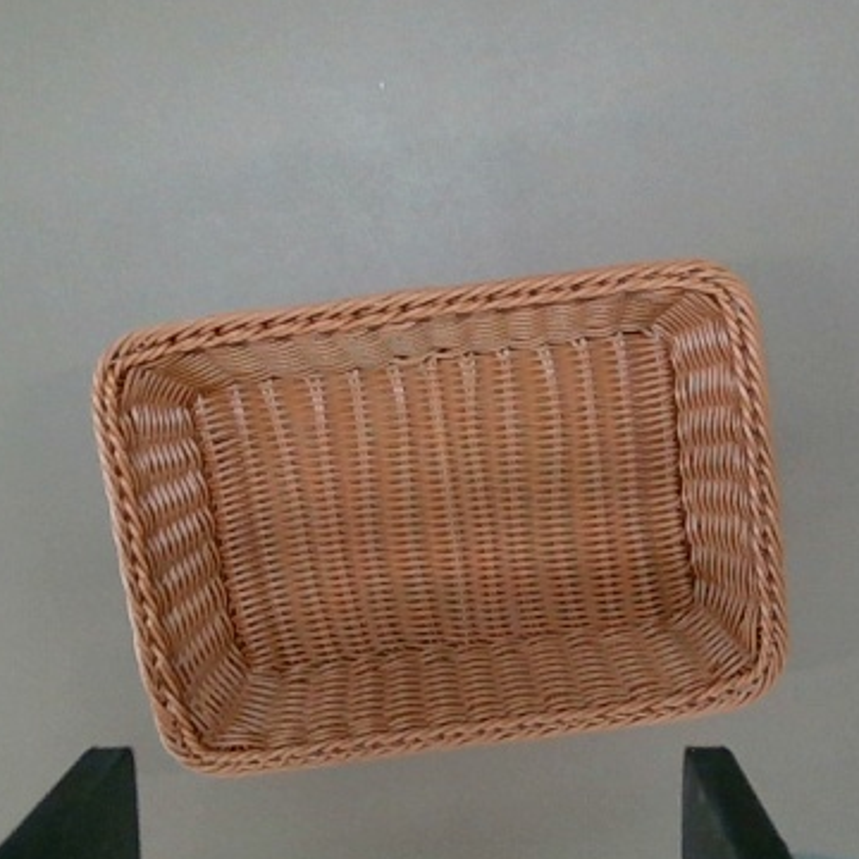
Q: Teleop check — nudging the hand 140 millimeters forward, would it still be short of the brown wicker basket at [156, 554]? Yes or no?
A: yes
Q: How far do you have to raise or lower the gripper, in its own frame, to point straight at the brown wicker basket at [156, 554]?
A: down by 39 millimeters
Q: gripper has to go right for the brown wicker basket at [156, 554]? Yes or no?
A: no
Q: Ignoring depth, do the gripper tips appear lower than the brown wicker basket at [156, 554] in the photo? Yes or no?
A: yes
